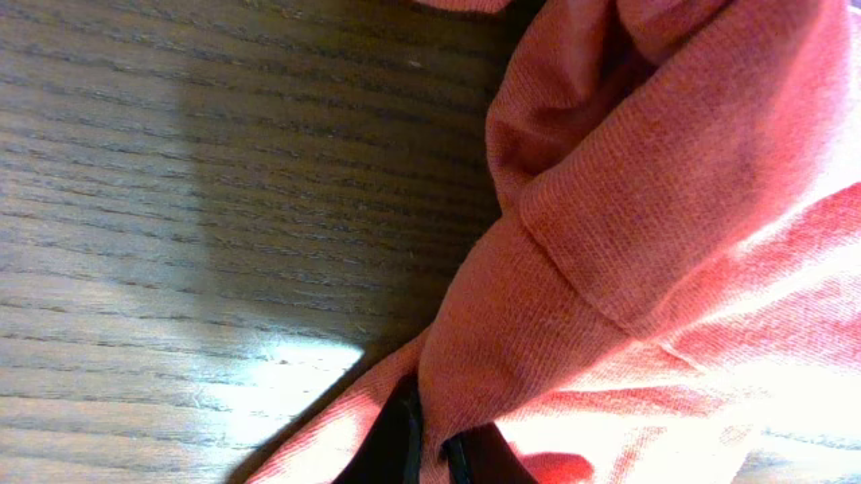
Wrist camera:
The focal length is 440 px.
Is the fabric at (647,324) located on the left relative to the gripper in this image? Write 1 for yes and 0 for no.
0
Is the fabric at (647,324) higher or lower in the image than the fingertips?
higher
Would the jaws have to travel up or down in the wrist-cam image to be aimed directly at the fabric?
up
